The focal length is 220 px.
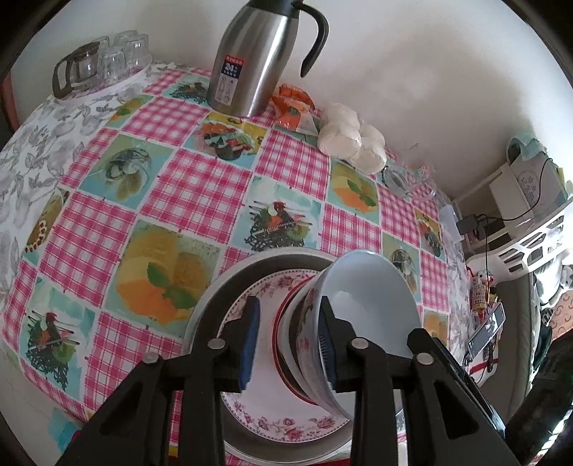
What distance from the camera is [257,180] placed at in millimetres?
311

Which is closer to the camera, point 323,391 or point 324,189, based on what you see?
point 323,391

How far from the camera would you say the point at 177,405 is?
0.542 feet

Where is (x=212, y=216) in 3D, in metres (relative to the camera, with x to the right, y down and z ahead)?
(-0.093, -0.038, 0.266)

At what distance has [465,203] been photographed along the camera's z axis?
61.7cm

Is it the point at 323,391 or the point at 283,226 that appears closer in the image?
the point at 323,391

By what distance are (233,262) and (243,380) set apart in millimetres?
194

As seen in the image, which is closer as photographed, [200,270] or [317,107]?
[200,270]

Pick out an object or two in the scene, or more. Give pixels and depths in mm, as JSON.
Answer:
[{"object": "plate", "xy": [272, 427], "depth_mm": 156}, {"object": "pale blue bowl", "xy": [369, 305], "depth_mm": 160}]

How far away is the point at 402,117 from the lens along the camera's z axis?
1.521 feet

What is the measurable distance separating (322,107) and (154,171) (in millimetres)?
450

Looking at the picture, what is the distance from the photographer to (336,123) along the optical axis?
343 mm

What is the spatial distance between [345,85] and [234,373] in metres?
0.596

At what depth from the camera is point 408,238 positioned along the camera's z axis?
1.322 feet

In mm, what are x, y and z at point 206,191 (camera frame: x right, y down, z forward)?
(-106, -73, 275)

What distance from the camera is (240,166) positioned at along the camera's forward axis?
312 mm

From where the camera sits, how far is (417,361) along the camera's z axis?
0.063 metres

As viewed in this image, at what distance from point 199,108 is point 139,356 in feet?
1.326
